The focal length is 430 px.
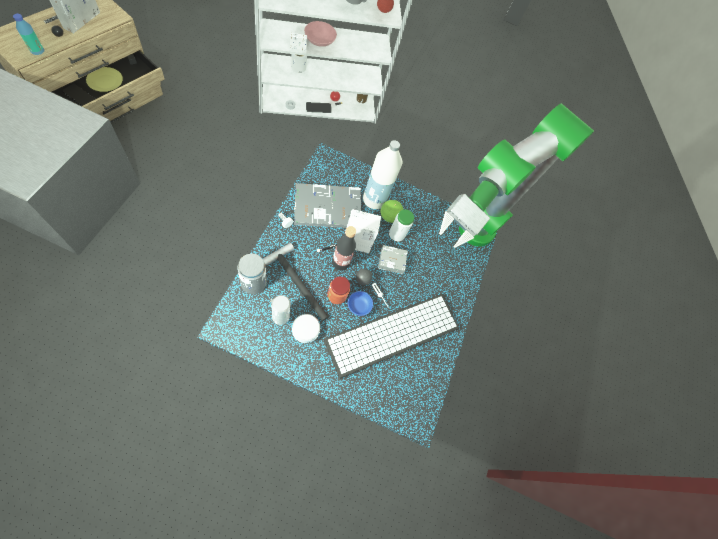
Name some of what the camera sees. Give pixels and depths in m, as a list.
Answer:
- book (325,205): 1.529 m
- box (392,259): 1.477 m
- bottle (344,249): 1.325 m
- can (280,309): 1.233 m

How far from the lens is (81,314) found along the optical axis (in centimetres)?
190.5

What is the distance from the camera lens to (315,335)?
4.336 feet

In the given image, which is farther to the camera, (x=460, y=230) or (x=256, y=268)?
(x=460, y=230)

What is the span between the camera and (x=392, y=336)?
138.1 centimetres

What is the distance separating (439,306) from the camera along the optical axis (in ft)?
4.761

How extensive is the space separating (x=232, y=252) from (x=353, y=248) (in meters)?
1.009

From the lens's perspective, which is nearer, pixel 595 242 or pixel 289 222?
pixel 289 222

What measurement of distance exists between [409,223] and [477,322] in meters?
0.996

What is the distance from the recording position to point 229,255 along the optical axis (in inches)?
83.85

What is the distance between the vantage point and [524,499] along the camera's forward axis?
6.284ft

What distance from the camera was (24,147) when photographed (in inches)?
65.27

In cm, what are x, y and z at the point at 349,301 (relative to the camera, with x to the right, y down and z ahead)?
(-3.1, 10.3, 140.5)

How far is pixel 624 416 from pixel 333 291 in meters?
1.745

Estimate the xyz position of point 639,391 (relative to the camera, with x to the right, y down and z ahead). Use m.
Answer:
(1.435, 0.623, 2.217)

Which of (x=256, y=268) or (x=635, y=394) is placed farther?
(x=635, y=394)

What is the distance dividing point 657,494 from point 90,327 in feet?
6.873

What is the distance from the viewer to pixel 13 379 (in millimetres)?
1764
